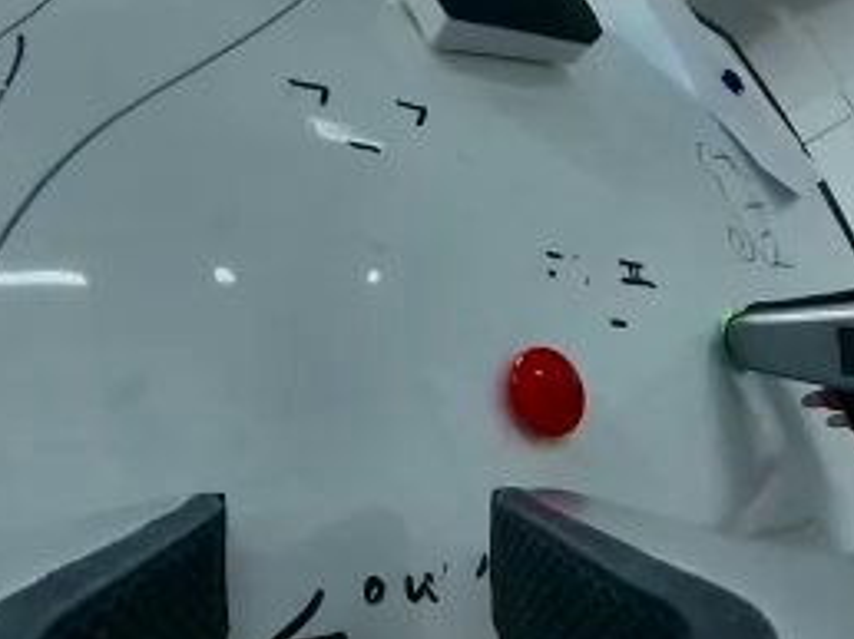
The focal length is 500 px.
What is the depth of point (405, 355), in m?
0.149
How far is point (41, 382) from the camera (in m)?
0.108
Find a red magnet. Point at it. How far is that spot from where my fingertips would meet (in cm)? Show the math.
Where the fingertips would meet: pixel (392, 482), depth ≈ 11.0 cm
Red magnet: pixel (544, 392), depth ≈ 15.2 cm
Ahead = object depth - fingertip depth = 15.2 - 11.0 = 4.2 cm
Right of the fingertips ≈ 5.2 cm
Down from the fingertips ≈ -0.8 cm
Straight-line distance = sqrt(ahead^2 + right^2 + down^2) = sqrt(4.2^2 + 5.2^2 + (-0.8)^2) = 6.7 cm
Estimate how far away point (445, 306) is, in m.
0.163
